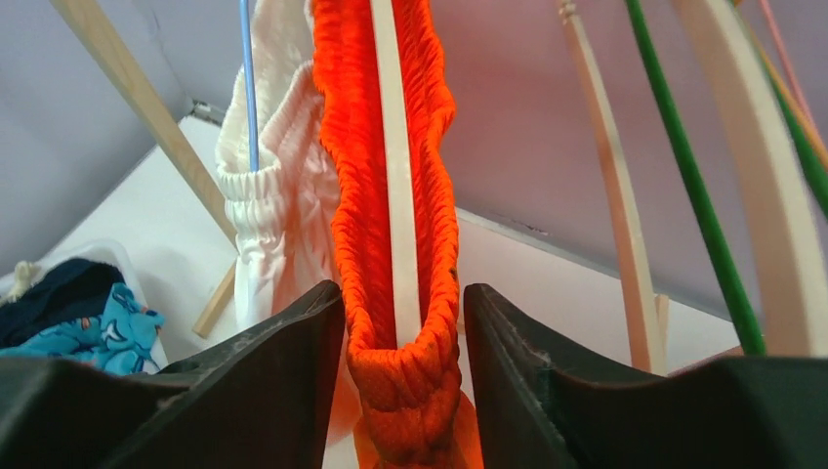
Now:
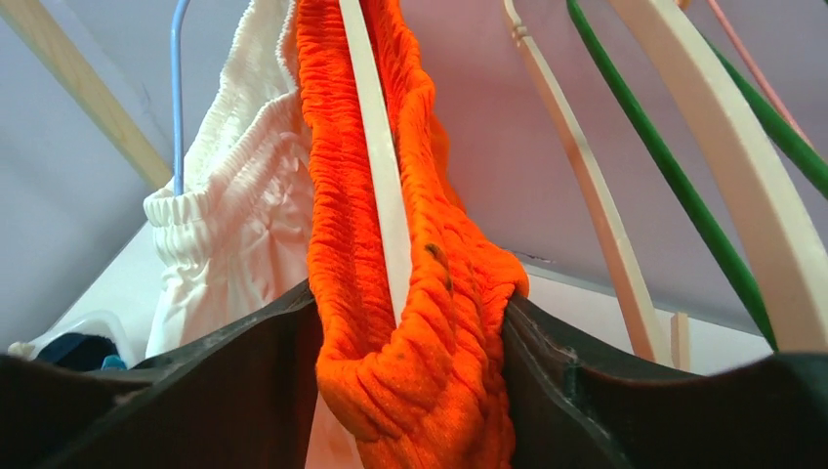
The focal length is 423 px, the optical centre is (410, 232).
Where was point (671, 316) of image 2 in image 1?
[655, 296]
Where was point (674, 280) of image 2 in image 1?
[663, 264]
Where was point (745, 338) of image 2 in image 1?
[719, 323]
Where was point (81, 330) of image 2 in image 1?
[87, 256]
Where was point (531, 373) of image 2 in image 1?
on the gripper
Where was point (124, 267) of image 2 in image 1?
[126, 197]
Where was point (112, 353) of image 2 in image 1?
[119, 280]
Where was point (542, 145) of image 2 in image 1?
[559, 120]
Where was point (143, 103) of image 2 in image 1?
[151, 29]
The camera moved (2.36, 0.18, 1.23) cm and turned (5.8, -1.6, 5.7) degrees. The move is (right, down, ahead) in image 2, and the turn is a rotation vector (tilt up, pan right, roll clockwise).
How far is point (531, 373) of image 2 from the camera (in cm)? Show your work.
In image 1: it moves with the camera, so can't triangulate
Depth: about 8.7 cm
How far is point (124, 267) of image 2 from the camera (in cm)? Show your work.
In image 1: (126, 197)
Lens distortion: small
Corrected for the turn = (126, 197) rotated by (-5.8, 1.6, -5.7) degrees = (143, 267)
Disparity in x = 143 - 124 = 19 px
Pixels from centre = 143 - 410 = -267 px
Depth = (focal length * move right - pixels from centre * move ahead) / disparity = (423 * 2.36 - (-267) * 1.23) / 19 = (998.28 - (-328.41)) / 19 = 1326.69 / 19 = 69.8 cm
